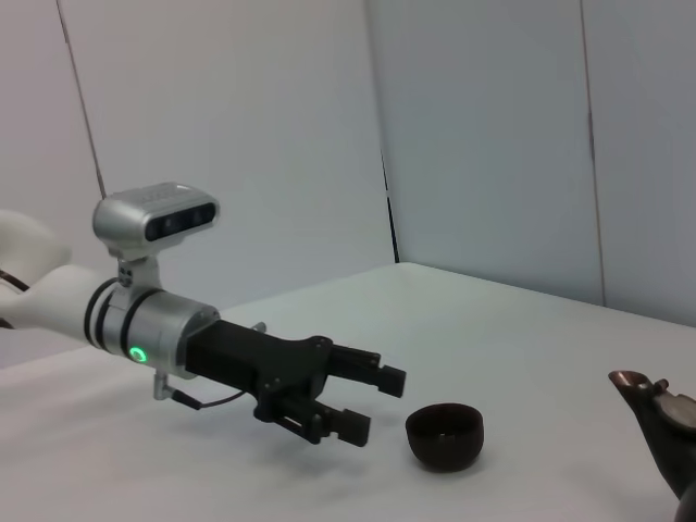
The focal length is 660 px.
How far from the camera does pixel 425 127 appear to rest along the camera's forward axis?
35.28 inches

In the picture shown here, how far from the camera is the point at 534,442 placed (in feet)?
1.488

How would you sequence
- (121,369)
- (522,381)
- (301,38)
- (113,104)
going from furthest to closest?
(301,38) > (113,104) > (121,369) > (522,381)

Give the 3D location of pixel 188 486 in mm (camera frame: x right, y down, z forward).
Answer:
(-115, 155, 460)

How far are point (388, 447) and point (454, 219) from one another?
0.479 m

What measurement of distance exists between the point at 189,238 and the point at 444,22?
428 mm

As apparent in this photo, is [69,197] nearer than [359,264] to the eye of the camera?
Yes

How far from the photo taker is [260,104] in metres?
0.898

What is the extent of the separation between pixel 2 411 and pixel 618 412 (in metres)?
0.566

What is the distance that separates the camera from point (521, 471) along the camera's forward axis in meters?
0.421

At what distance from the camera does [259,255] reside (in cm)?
93.2

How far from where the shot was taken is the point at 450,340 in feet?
2.192

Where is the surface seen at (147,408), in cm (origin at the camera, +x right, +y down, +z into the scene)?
(-19.1, 13.4, 60.9)

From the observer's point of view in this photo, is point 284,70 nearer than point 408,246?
Yes

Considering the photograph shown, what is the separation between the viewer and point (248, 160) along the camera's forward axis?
0.902 meters

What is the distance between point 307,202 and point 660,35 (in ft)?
1.694

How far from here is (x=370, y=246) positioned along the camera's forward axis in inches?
39.78

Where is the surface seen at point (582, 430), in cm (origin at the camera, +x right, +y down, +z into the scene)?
(15.8, 11.7, 46.1)

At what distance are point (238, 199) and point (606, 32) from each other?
0.504 meters

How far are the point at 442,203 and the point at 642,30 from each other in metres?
0.372

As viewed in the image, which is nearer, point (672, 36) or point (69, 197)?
point (672, 36)

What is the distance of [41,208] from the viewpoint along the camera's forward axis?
2.620ft

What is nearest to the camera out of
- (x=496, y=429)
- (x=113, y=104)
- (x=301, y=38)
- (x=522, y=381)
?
(x=496, y=429)
